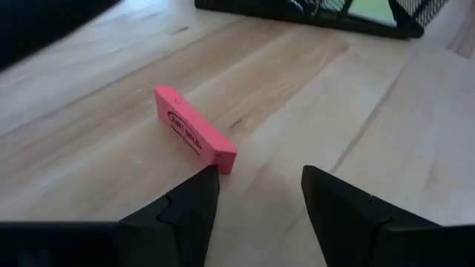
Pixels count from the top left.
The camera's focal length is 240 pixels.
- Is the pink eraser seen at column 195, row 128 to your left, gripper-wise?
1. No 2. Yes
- 2
